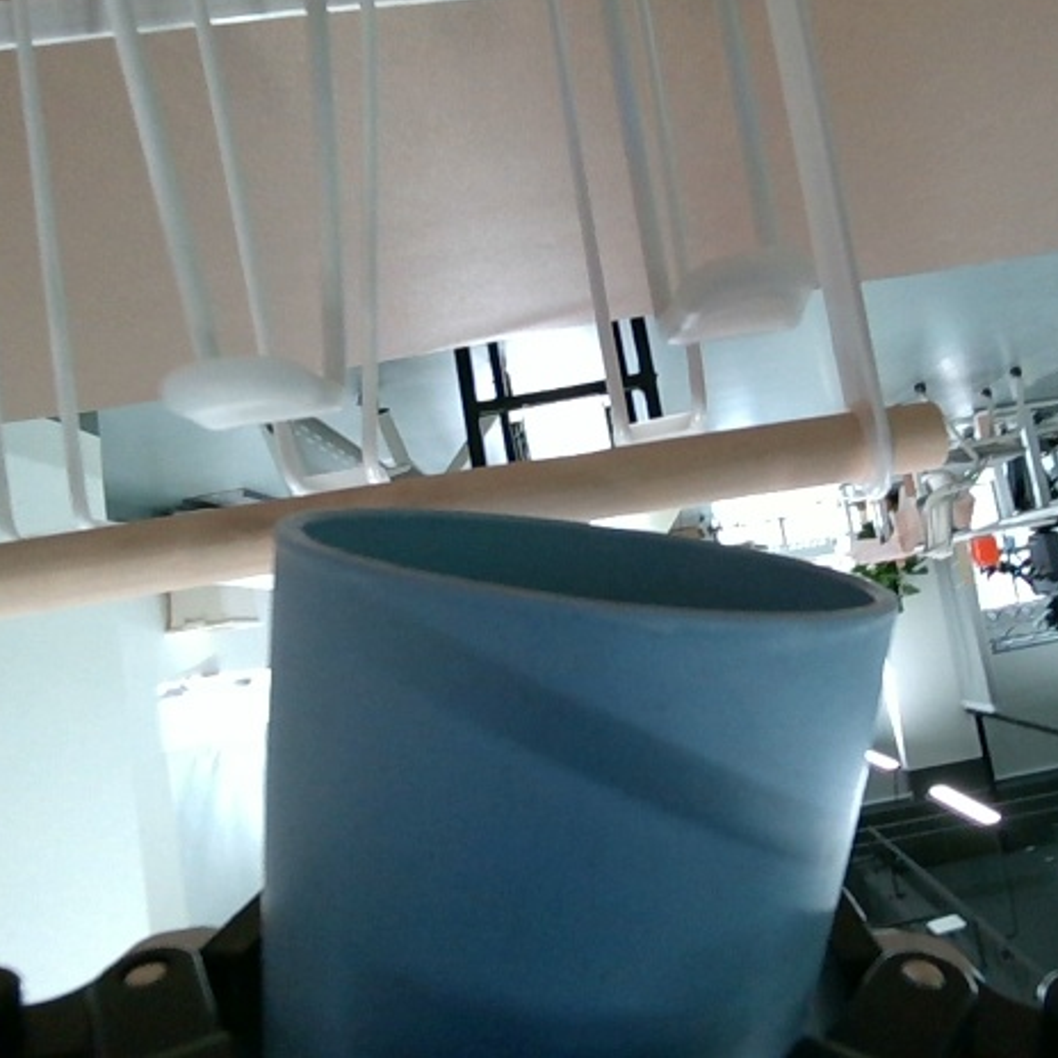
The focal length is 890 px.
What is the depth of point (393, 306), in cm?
48.7
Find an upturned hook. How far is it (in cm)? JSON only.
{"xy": [249, 388], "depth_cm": 18.8}
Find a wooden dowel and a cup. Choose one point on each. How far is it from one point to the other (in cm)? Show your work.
Wooden dowel: at (500, 486), depth: about 16.3 cm
Cup: at (566, 799), depth: about 7.7 cm
Difference in the image plane: about 3.5 cm
Depth difference = 16.3 - 7.7 = 8.6 cm
Distance = sqrt(difference in the image plane^2 + depth difference^2) = sqrt(3.5^2 + 8.6^2) = 9.3 cm
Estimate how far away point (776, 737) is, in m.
0.082
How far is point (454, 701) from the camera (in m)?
0.076
